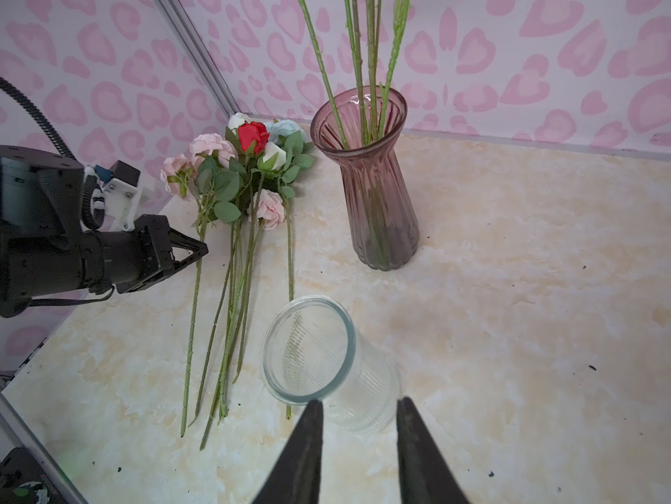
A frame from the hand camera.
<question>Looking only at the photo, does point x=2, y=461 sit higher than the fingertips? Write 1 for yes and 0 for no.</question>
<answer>0</answer>
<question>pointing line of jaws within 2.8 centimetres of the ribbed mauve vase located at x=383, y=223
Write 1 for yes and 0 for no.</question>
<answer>0</answer>
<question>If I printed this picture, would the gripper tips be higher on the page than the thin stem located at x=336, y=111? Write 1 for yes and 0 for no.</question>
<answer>0</answer>
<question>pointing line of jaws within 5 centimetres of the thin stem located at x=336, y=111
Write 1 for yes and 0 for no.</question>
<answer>0</answer>
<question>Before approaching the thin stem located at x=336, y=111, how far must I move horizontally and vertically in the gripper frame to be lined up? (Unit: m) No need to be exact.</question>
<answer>0.02 metres left; 0.08 metres up</answer>
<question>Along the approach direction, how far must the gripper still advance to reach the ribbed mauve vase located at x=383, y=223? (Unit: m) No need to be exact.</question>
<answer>0.26 metres</answer>
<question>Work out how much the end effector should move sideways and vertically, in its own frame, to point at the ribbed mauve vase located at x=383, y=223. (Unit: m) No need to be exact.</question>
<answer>0.04 metres right; 0.04 metres down</answer>
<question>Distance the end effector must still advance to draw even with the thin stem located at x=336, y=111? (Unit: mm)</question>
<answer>262 millimetres</answer>
